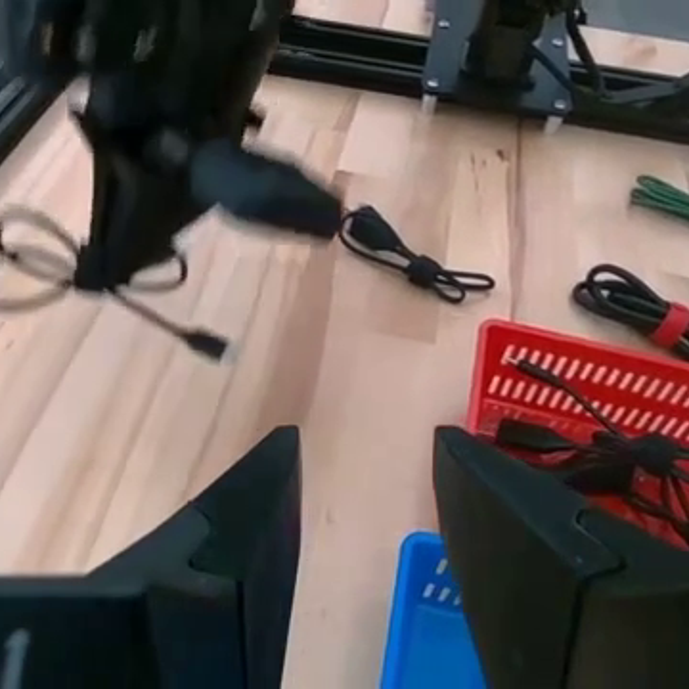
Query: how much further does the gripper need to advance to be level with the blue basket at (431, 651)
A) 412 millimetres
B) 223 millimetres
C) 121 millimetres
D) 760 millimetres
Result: C)
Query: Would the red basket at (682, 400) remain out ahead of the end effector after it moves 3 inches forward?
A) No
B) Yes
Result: B)
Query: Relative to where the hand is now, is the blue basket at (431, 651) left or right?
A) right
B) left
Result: A)
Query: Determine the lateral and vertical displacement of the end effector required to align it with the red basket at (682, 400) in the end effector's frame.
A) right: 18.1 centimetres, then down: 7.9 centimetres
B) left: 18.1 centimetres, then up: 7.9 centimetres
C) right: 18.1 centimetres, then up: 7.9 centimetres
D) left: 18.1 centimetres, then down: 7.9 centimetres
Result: A)
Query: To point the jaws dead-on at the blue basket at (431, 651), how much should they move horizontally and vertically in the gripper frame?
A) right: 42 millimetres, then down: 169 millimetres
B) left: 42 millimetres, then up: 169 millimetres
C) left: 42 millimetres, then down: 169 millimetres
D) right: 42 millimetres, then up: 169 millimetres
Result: A)
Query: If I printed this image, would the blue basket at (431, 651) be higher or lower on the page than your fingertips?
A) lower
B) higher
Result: A)
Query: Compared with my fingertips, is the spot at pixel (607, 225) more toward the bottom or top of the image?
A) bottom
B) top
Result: B)
